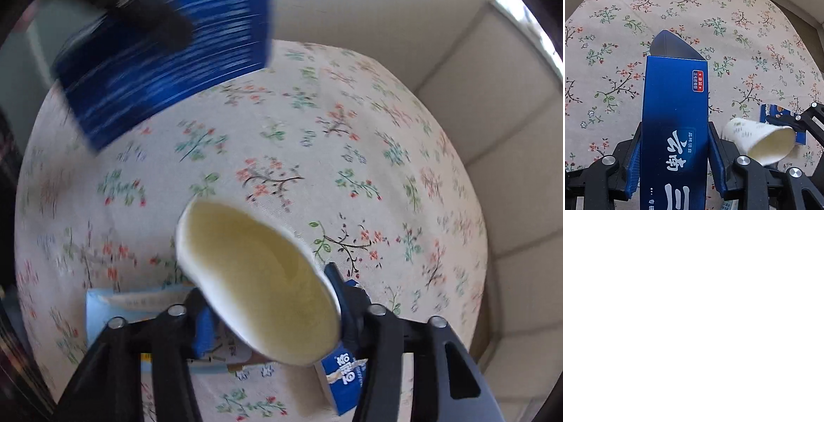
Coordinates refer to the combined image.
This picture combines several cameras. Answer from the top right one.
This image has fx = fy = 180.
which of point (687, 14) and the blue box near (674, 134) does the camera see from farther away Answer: point (687, 14)
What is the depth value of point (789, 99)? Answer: 32.0 cm
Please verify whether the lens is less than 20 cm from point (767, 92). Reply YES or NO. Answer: NO
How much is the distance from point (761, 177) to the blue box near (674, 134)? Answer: 5.4 cm
